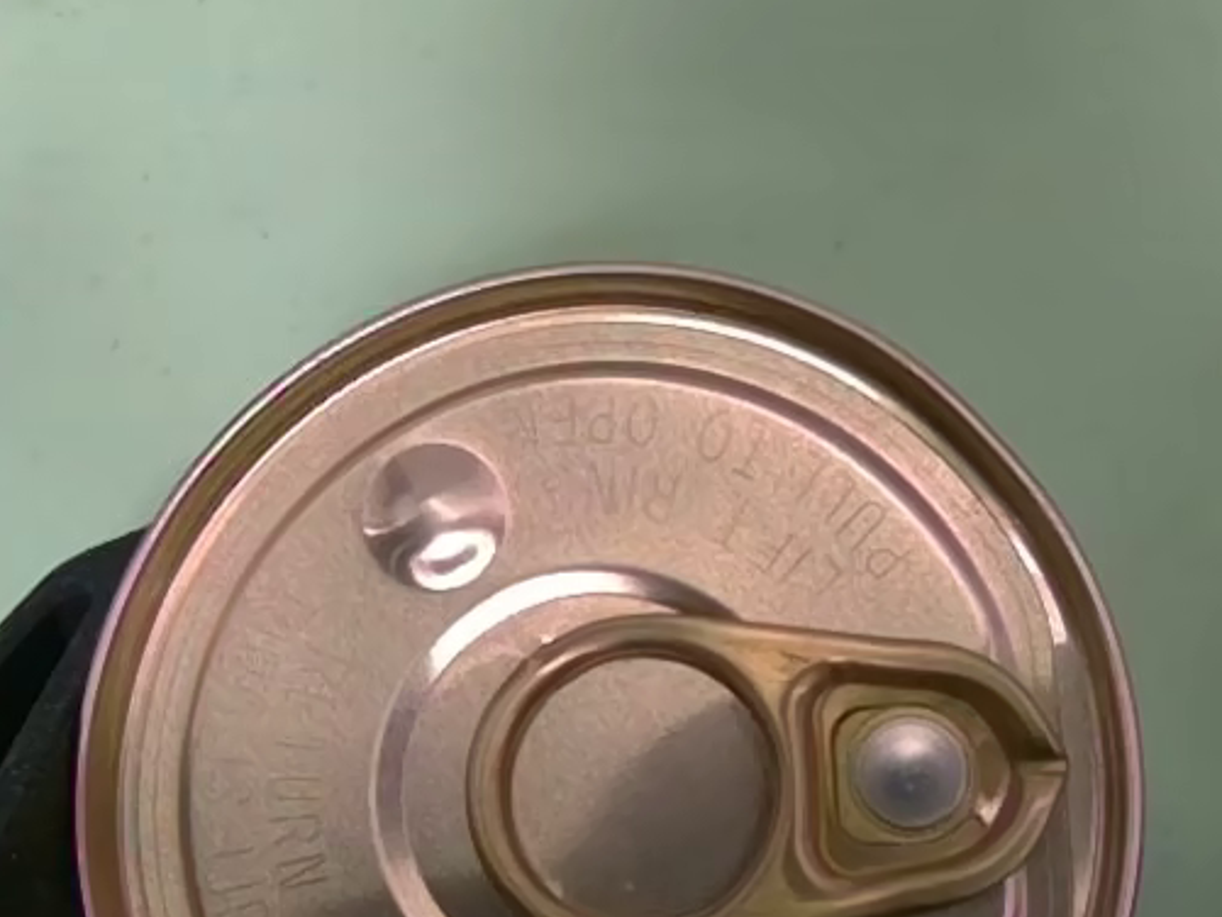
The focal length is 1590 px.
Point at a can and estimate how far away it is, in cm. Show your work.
Location: (608, 774)
Edge pixels: (79, 808), (1137, 808)
Size in pixels = 1137 - 79 = 1058 px
Actual size ~ 5.8 cm
Depth = focal length * actual size / size in pixels = 1590 * 5.8 / 1058 = 8.7 cm
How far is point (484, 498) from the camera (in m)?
0.086
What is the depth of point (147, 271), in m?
0.135
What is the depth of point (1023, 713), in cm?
8.2
